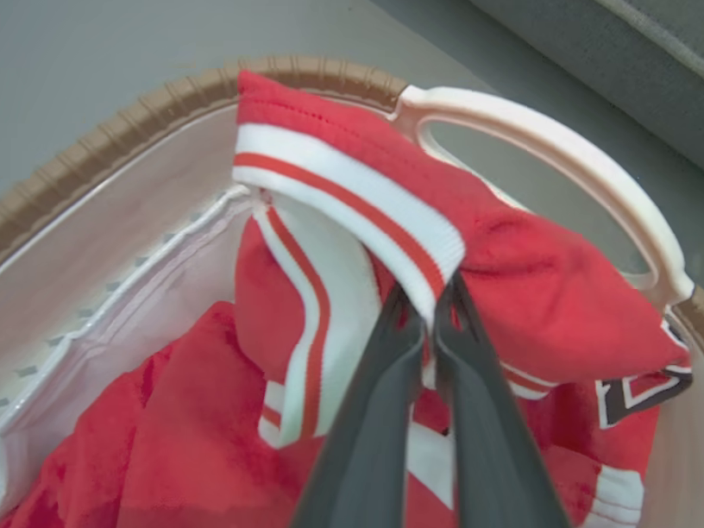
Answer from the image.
**Which would the camera see as farther away: the point at [132, 271] or the point at [379, 24]?**
point at [379, 24]

**Based on this photo, what's the distance between the point at [414, 37] and the white sheet at [63, 319] in meters? Number only.**
0.321

**the point at [120, 96] or the white sheet at [63, 319] nearer to camera**
white sheet at [63, 319]

**Is the point at [285, 15] or is the point at [690, 134] the farther one from the camera?**
point at [285, 15]

**camera distance: the point at [414, 37] less than the point at [115, 274]? Return a boolean.**
false

